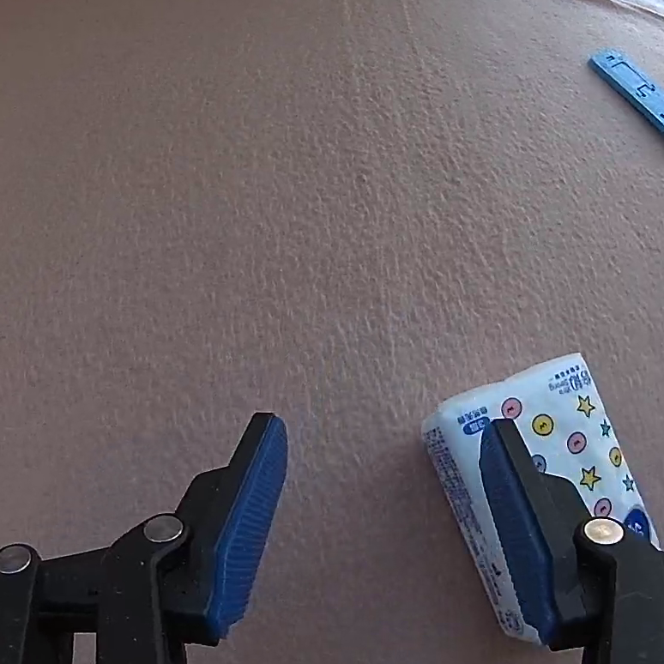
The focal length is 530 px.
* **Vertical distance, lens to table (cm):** 15.5
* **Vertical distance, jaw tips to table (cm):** 2.7
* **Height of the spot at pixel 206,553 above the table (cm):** 6.8
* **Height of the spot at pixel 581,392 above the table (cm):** 2.7
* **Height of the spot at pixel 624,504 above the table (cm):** 2.7
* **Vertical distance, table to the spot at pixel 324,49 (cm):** 0.0
